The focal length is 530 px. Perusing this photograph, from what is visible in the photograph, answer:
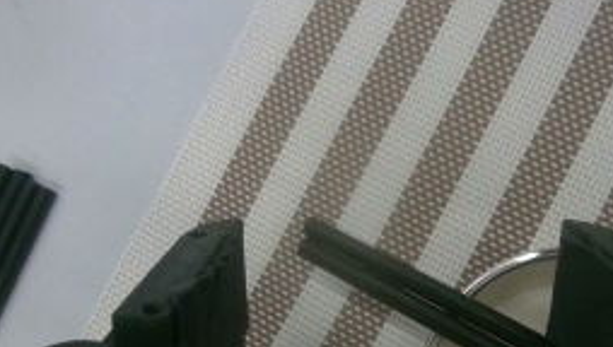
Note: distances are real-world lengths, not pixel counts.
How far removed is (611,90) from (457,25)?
0.042 meters

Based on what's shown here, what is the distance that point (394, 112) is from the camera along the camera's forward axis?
13.8cm

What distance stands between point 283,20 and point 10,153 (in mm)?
88

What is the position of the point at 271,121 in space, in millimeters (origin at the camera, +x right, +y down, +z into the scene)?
(-9, -14, 145)

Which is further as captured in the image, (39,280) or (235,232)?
(39,280)

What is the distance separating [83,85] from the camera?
0.523 ft

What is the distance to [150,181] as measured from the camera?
150mm

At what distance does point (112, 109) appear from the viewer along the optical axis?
0.156 m

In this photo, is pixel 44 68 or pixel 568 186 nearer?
pixel 568 186

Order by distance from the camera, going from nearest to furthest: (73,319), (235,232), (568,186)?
(235,232)
(568,186)
(73,319)

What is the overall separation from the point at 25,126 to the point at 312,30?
88 mm

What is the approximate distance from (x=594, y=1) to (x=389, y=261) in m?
0.086

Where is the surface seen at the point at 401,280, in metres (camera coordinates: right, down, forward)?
(0.021, 0.023, 0.110)

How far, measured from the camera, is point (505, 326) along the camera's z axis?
10.9 cm

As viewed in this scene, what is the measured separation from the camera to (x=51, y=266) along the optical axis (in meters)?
0.152

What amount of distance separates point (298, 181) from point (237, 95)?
30mm

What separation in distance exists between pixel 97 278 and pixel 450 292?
0.317 feet

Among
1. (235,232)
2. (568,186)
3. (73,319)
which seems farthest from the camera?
(73,319)

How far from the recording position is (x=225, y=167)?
5.73 inches

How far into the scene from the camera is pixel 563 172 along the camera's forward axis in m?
0.126

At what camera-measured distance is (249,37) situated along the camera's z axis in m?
0.150

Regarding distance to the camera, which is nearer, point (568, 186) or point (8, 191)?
point (568, 186)

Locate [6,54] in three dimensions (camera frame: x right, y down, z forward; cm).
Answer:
(-8.9, -3.5, 16.7)
